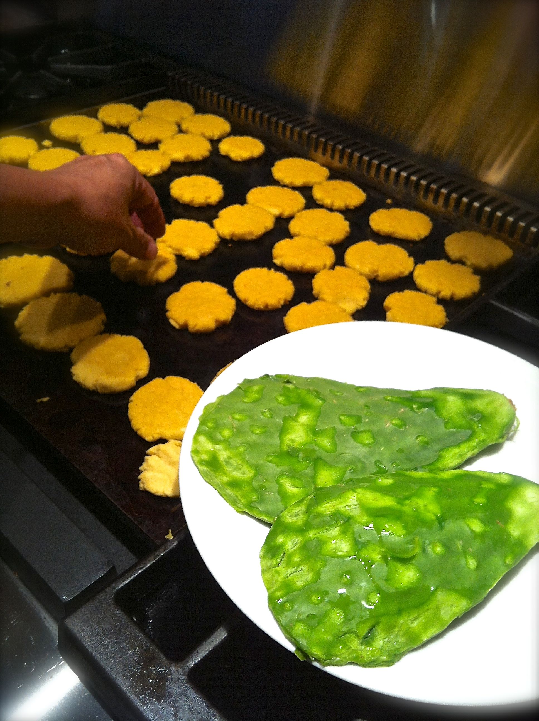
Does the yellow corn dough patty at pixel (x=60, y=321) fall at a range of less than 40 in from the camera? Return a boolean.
true
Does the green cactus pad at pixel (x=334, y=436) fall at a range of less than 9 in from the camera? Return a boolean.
false
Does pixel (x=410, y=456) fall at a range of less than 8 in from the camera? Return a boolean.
false
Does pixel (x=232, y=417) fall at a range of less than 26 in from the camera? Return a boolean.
true
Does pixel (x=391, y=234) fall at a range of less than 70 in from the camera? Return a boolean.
true
